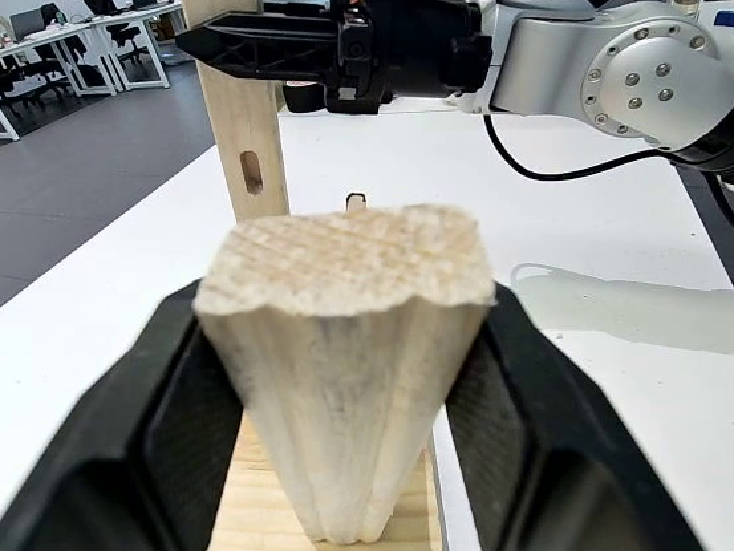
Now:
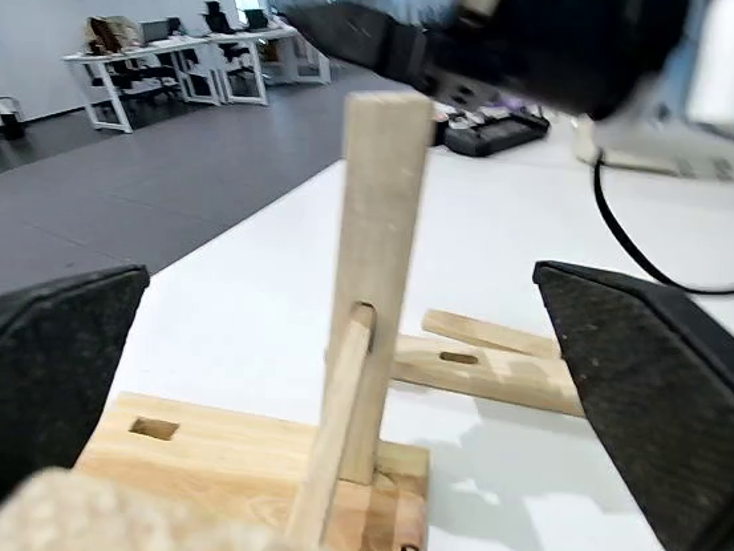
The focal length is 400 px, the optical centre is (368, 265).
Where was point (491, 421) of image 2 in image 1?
hidden
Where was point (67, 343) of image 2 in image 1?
on the gripper
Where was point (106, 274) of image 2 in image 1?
on the gripper
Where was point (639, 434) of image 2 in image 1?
on the gripper
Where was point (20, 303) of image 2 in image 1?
on the gripper
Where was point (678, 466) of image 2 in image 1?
on the gripper
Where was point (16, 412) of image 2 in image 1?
on the gripper
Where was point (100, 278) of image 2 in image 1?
on the gripper
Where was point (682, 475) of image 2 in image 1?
on the gripper
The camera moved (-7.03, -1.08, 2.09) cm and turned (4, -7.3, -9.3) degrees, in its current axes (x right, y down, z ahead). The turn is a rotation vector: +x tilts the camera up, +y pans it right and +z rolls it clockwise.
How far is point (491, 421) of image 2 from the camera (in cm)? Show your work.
Match in image 1: hidden, so can't triangulate
Depth ≈ 29.7 cm
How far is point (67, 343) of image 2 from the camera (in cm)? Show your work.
Match in image 1: it moves with the camera, so can't triangulate
Depth ≈ 7.0 cm
